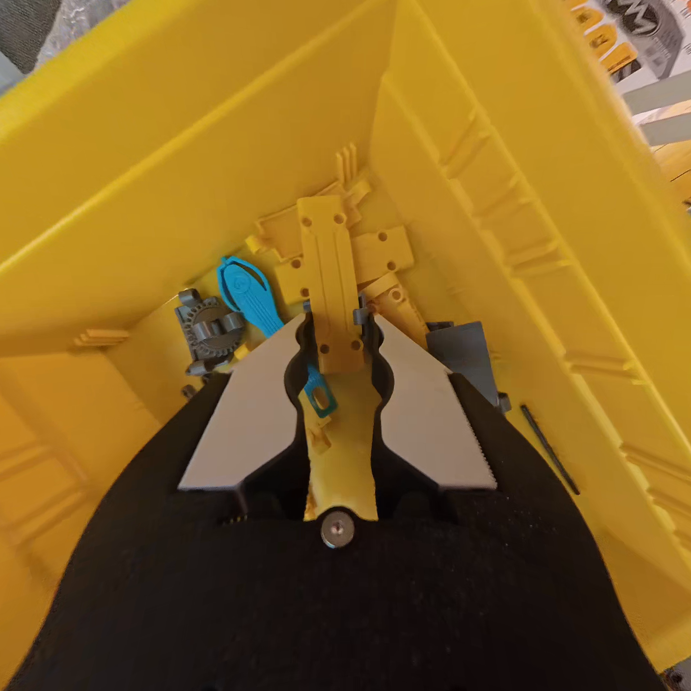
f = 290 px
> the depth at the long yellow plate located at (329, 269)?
Around 143 millimeters
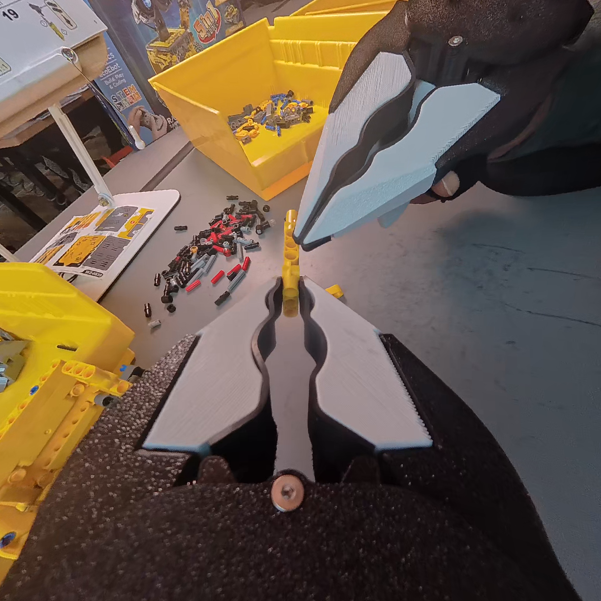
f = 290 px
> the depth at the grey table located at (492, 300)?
Around 198 millimeters
